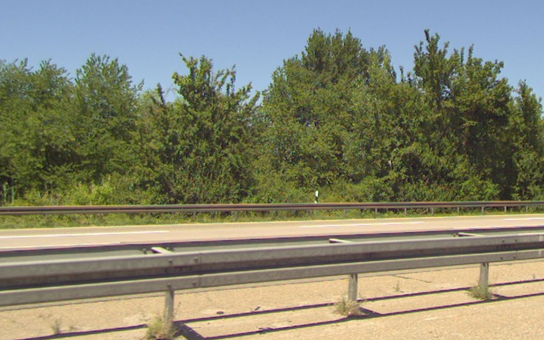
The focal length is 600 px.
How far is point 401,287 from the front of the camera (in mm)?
7483

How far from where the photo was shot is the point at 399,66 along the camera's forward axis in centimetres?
3757

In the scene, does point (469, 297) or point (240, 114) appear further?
point (240, 114)

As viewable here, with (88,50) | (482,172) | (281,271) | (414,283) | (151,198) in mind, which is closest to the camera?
(281,271)

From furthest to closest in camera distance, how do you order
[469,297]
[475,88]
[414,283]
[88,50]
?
1. [88,50]
2. [475,88]
3. [414,283]
4. [469,297]

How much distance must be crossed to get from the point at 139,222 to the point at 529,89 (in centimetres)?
3207

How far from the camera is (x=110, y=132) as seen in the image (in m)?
52.6

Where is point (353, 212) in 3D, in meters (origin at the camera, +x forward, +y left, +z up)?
(29.61, -4.09, -2.05)

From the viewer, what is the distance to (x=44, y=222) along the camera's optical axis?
22.8 m

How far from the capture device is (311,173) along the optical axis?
5579cm

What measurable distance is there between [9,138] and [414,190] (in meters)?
34.5

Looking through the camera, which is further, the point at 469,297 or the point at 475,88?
the point at 475,88

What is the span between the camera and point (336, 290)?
23.8ft

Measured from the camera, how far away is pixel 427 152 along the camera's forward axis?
117 feet

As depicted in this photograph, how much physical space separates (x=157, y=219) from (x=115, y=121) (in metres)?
32.3

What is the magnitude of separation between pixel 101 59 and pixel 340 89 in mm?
22792

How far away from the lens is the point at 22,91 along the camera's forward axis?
181 ft

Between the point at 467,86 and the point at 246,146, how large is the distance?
1536 cm

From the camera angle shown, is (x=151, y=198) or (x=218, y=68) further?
(x=218, y=68)

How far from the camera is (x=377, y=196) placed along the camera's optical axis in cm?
3427

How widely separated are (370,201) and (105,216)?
13139 mm

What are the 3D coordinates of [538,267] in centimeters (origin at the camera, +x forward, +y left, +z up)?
(928, -424, -148)

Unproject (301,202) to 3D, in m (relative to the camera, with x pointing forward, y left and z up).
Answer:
(28.39, -1.43, -1.49)
